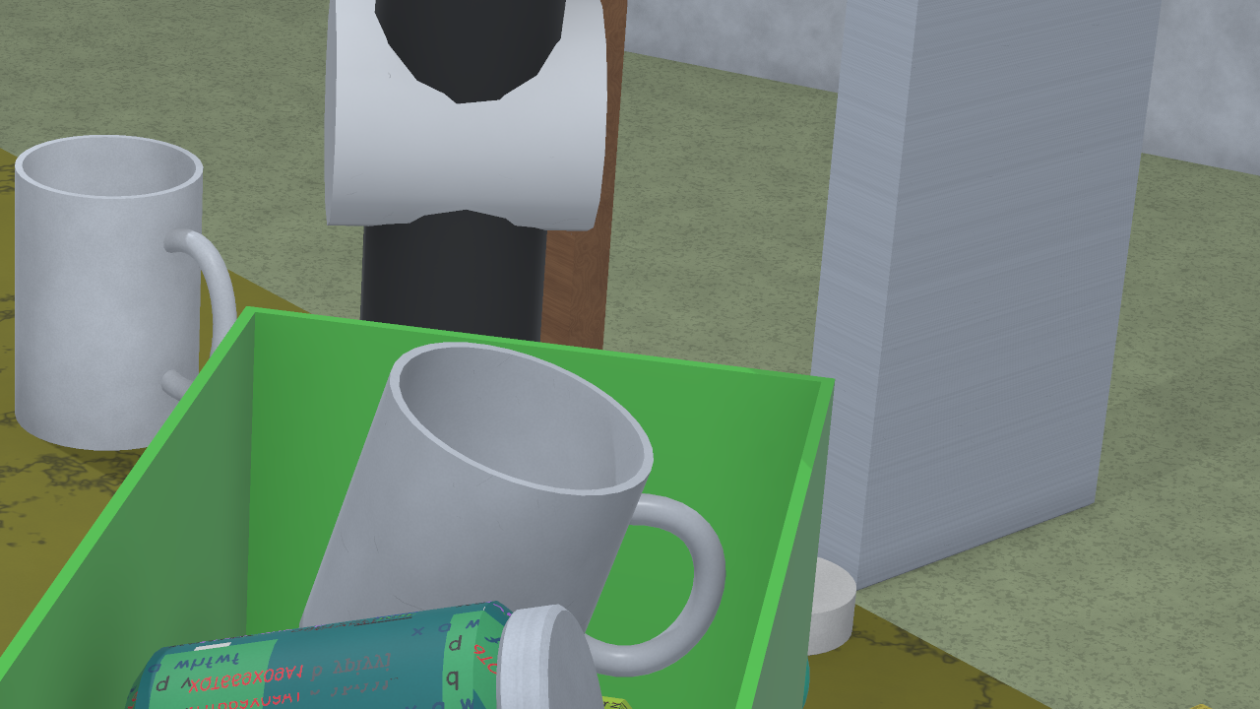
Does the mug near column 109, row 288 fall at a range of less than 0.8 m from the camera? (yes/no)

no

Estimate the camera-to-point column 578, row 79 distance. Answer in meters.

around 1.27 m

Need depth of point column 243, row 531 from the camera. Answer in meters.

around 1.18 m

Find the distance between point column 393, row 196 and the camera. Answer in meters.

around 1.28 m

